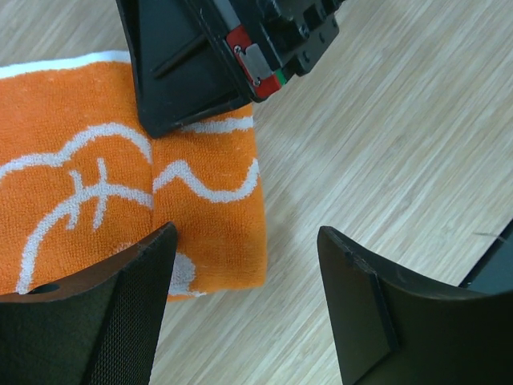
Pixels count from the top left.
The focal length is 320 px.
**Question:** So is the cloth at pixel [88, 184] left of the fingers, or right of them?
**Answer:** left

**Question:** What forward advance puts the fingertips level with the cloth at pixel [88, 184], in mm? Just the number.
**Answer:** 25

